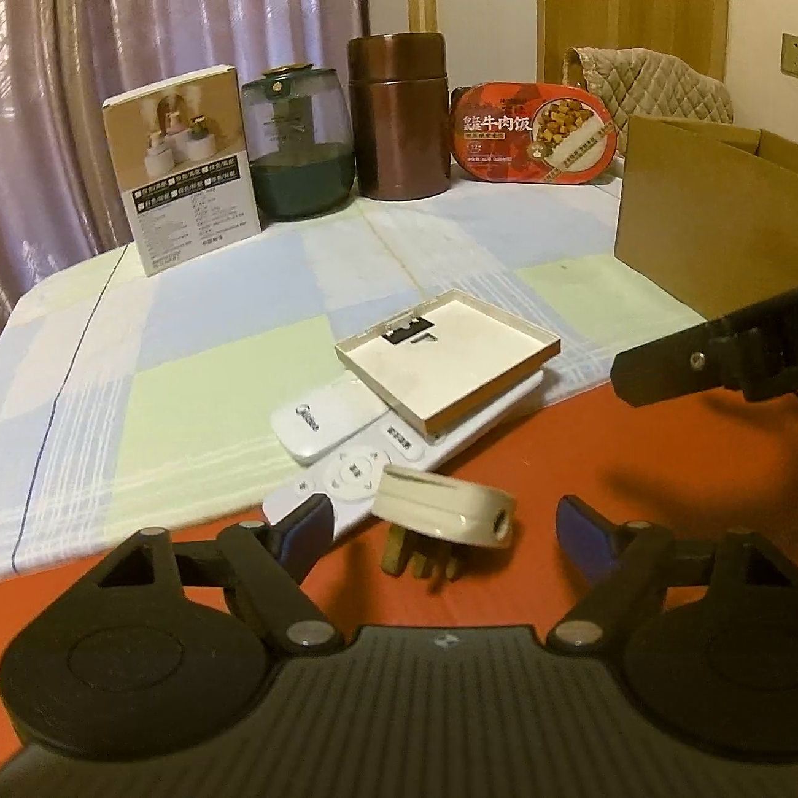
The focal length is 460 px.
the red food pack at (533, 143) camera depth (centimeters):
49.1
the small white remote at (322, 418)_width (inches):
2.0
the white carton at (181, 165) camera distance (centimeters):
33.6
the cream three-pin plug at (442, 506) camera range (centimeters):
14.6
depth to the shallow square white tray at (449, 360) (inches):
9.1
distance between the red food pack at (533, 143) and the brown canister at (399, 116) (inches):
6.7
